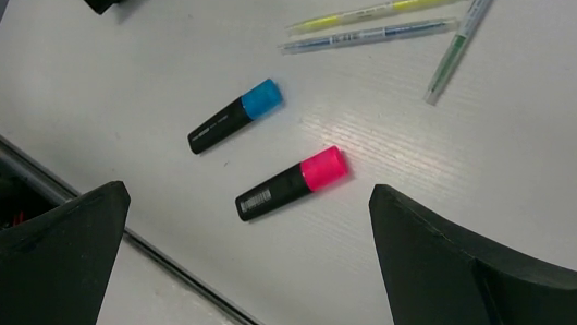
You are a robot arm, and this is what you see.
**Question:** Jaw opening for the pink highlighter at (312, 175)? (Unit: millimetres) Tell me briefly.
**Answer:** The width of the pink highlighter at (312, 175) is 24 mm.

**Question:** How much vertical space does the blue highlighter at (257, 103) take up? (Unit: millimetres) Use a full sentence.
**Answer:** In this pose, the height of the blue highlighter at (257, 103) is 16 mm.

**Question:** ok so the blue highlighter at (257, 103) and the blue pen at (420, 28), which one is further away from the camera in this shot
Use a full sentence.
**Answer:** Of the blue highlighter at (257, 103) and the blue pen at (420, 28), the camera is farther from the blue highlighter.

